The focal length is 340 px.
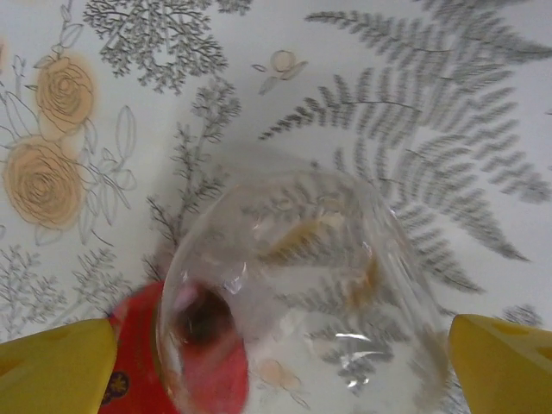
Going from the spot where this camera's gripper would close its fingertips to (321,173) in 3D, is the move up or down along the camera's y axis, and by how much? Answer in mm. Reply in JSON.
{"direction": "up", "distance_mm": 48}

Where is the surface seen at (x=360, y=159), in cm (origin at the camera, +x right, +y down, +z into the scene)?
(2.9, -1.7, 12.0)

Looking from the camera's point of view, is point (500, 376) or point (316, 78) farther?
point (316, 78)

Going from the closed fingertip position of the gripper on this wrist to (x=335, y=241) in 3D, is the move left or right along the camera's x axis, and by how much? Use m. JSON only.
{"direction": "right", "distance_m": 0.021}

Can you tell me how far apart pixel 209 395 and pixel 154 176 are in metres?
0.083

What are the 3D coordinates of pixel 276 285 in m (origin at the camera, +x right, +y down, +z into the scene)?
(-0.001, 0.032, 0.136)

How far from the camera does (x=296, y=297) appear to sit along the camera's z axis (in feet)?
0.445

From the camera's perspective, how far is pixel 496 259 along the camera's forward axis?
0.119 m

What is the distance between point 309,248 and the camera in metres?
0.130

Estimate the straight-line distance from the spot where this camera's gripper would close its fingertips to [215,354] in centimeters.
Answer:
3.8

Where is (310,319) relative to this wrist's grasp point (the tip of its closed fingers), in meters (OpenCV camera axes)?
(0.012, 0.010, 0.043)

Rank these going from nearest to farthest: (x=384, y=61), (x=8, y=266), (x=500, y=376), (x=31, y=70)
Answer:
(x=500, y=376) → (x=384, y=61) → (x=31, y=70) → (x=8, y=266)

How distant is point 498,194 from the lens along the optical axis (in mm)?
114

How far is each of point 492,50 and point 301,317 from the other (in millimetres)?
116

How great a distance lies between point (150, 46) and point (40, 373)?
11.1 centimetres

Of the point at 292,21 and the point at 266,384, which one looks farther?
the point at 266,384

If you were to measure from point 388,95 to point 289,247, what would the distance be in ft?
0.214

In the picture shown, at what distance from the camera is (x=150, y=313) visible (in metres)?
0.102

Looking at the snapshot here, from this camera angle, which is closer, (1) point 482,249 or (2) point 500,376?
(2) point 500,376

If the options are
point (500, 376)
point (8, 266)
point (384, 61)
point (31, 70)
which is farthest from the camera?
point (8, 266)

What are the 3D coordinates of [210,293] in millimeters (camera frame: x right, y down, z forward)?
(-27, 34, 131)

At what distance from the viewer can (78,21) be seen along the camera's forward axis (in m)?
0.129

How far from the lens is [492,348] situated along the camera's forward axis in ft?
0.252

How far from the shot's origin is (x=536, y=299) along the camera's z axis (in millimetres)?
119

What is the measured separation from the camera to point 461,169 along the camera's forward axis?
4.52 inches

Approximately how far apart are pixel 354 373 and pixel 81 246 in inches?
5.14
